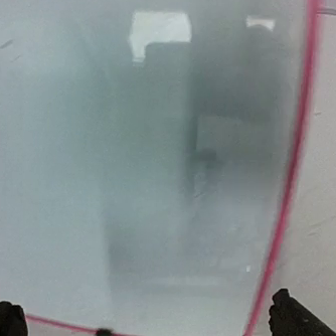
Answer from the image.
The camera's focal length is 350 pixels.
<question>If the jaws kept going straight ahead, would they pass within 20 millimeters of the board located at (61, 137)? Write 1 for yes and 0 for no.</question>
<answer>0</answer>
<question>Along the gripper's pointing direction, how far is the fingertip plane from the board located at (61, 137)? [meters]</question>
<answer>0.10 meters</answer>
